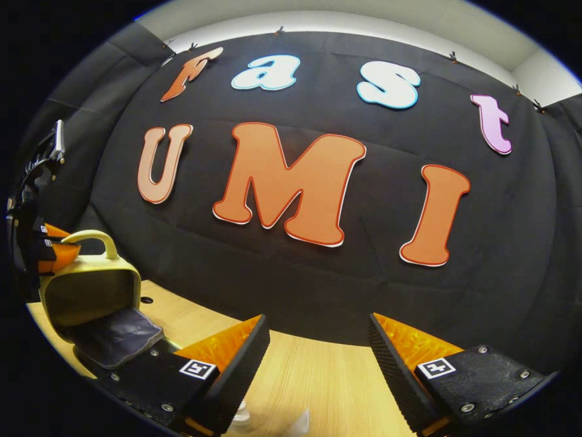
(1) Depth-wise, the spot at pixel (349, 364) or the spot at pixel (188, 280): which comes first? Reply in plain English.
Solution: The closer one is the spot at pixel (349, 364).
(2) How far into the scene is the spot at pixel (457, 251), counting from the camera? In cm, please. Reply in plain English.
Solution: That's 45.9 cm.
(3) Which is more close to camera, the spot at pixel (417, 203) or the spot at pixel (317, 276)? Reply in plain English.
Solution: The spot at pixel (417, 203), it seems.
